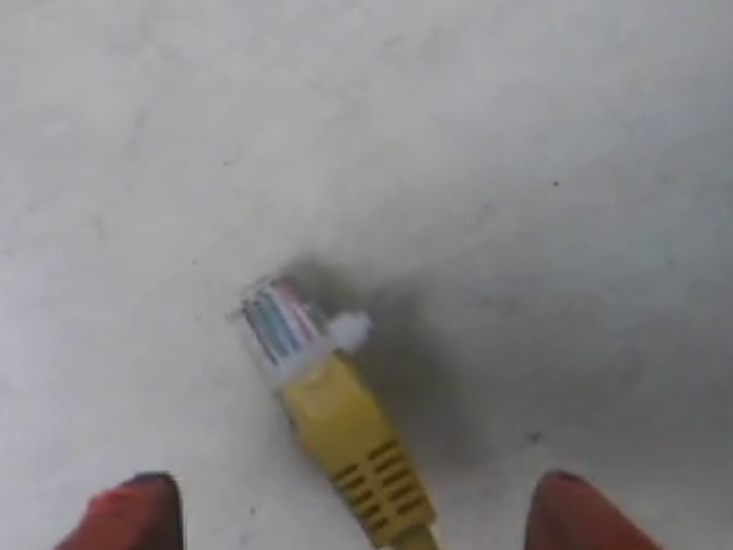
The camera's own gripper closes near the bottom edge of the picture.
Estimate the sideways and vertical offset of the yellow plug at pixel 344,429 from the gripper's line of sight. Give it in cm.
left: 0.2 cm, up: 1.4 cm
